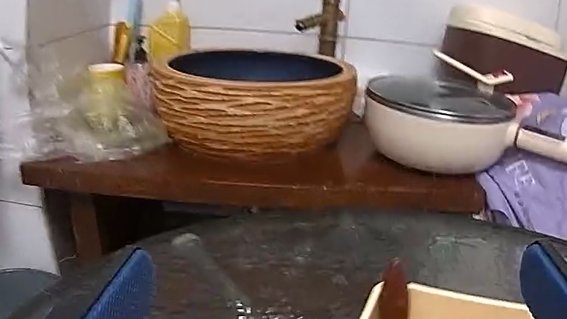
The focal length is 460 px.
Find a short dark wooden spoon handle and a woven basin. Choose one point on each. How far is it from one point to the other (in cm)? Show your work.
Short dark wooden spoon handle: pixel (394, 314), depth ≈ 21.9 cm
Woven basin: pixel (259, 98), depth ≈ 68.7 cm
Offset in the image plane ≈ 19.7 cm
Depth offset = 68.7 - 21.9 = 46.8 cm
Straight-line distance = sqrt(offset in the image plane^2 + depth offset^2) = sqrt(19.7^2 + 46.8^2) = 50.8 cm
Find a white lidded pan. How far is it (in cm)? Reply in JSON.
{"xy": [437, 128], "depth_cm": 72.2}
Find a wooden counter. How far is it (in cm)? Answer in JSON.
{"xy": [251, 180], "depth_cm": 69.4}
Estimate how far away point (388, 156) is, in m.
0.81
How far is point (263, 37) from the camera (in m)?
1.09
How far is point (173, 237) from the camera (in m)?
0.52
